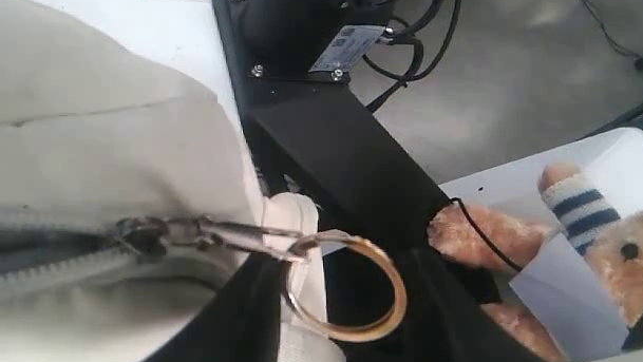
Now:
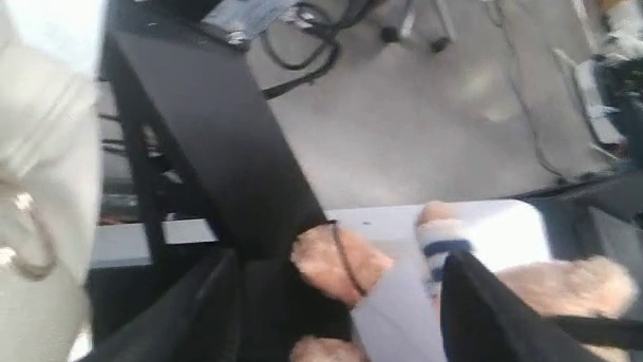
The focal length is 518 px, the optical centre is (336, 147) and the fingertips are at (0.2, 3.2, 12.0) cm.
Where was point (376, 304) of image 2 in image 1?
[532, 275]
